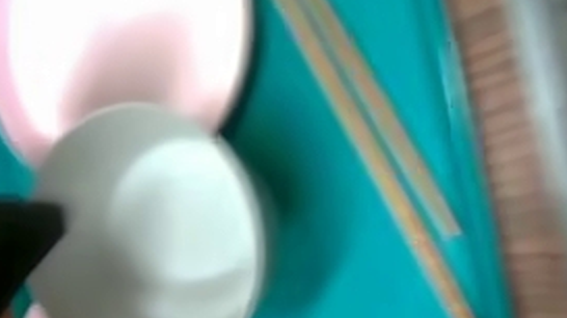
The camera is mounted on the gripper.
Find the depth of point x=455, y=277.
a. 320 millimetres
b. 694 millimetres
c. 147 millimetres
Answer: a. 320 millimetres
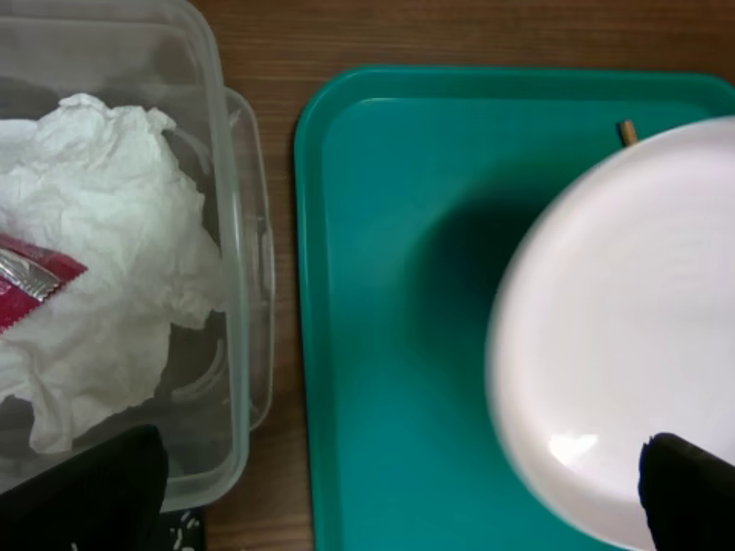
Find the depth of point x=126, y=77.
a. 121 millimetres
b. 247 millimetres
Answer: b. 247 millimetres
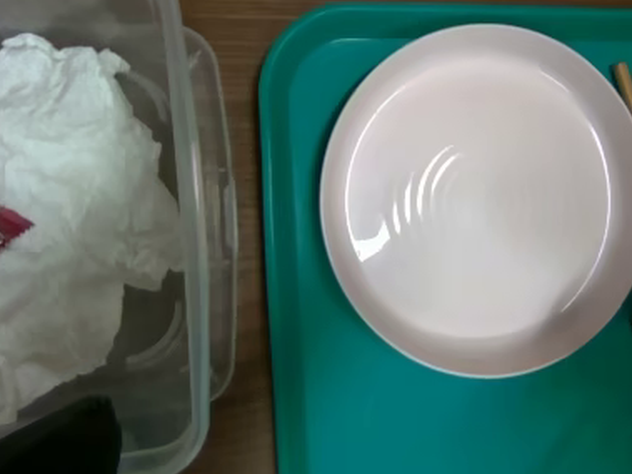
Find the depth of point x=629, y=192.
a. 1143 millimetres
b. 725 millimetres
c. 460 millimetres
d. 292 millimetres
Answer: d. 292 millimetres
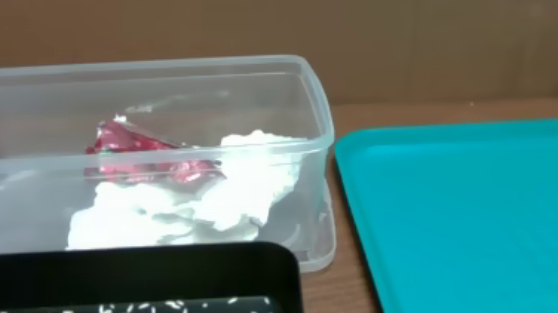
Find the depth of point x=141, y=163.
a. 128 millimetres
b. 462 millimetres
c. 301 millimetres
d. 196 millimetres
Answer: c. 301 millimetres
